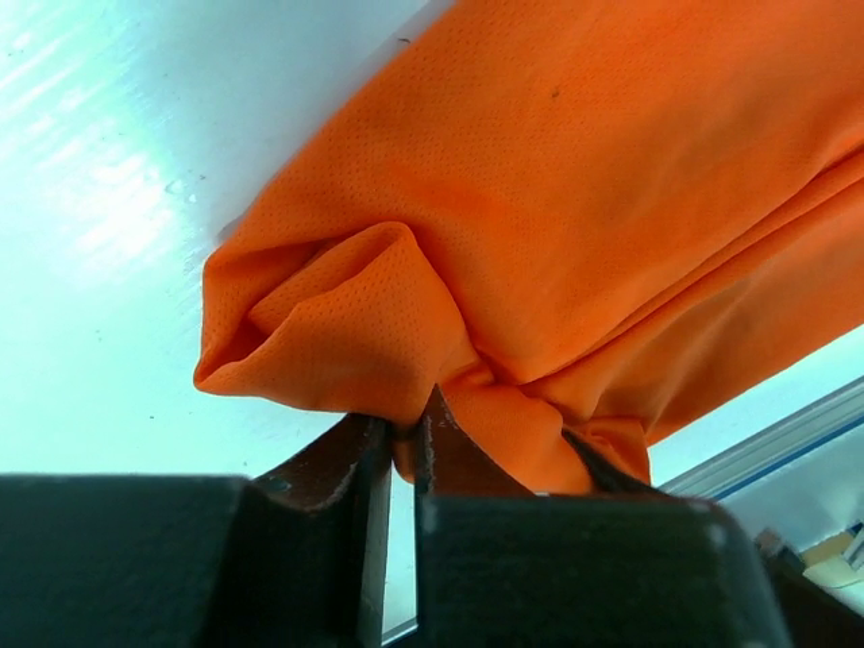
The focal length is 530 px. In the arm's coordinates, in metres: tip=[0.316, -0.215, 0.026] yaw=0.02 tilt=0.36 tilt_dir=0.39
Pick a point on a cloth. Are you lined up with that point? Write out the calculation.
Cloth: pixel (581, 216)
Spot straight below the gripper: (394, 354)
Gap right in the image ≈ 0.052 m
Gap up in the image ≈ 0.041 m
Image right, in the arm's axes = (cos(yaw), sin(yaw)) = (cos(0.02), sin(0.02)) = (1.000, 0.020)
Image up, in the arm's axes = (-sin(yaw), cos(yaw)) = (-0.020, 1.000)
Move = gap right * image right + gap up * image up = 0.052 * (1.000, 0.020) + 0.041 * (-0.020, 1.000) = (0.051, 0.042) m
Target = tip + move = (0.316, -0.215) + (0.051, 0.042) = (0.367, -0.173) m
Length of the move = sqrt(0.051^2 + 0.042^2) = 0.066 m
Lined up (within 0.02 m)? 0.066 >= 0.02, so no
